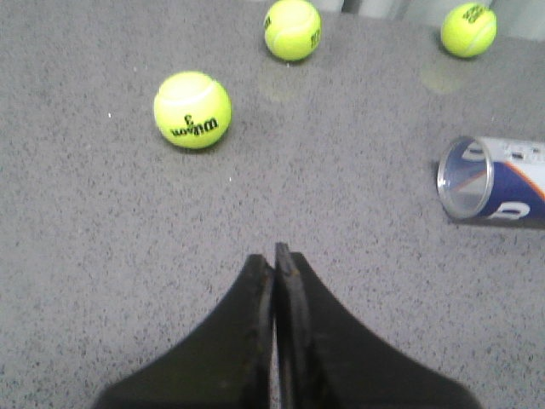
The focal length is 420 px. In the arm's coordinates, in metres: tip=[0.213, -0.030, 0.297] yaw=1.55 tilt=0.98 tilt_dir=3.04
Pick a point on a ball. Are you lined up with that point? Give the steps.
Ball: at (192, 102)
Going straight down, the gripper lands at: (225, 408)
Error right in the image ~ -0.048 m
Error up in the image ~ 0.211 m
Image right, in the arm's axes = (cos(yaw), sin(yaw)) = (cos(1.55), sin(1.55)) = (0.021, 1.000)
Image up, in the arm's axes = (-sin(yaw), cos(yaw)) = (-1.000, 0.021)
Move = error right * image right + error up * image up = -0.048 * (0.021, 1.000) + 0.211 * (-1.000, 0.021) = (-0.212, -0.044) m
Target = tip + move = (0.213, -0.030) + (-0.212, -0.044) = (0.001, -0.074) m
Length of the move = sqrt((-0.212)**2 + (-0.044)**2) = 0.217 m
Lined up (within 0.02 m)? 0.217 >= 0.02, so no
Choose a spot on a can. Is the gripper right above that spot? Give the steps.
Can: at (490, 178)
Going straight down, the gripper lands at: (225, 408)
Error right in the image ~ 0.198 m
Error up in the image ~ 0.167 m
Image right, in the arm's axes = (cos(yaw), sin(yaw)) = (cos(1.55), sin(1.55)) = (0.021, 1.000)
Image up, in the arm's axes = (-sin(yaw), cos(yaw)) = (-1.000, 0.021)
Move = error right * image right + error up * image up = 0.198 * (0.021, 1.000) + 0.167 * (-1.000, 0.021) = (-0.163, 0.202) m
Target = tip + move = (0.213, -0.030) + (-0.163, 0.202) = (0.050, 0.172) m
Length of the move = sqrt((-0.163)**2 + 0.202**2) = 0.260 m
Lined up (within 0.02 m)? 0.260 >= 0.02, so no
